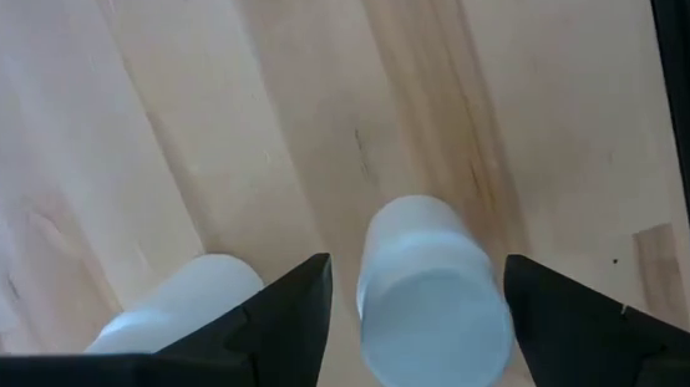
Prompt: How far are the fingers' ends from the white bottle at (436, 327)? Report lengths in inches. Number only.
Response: 1.0

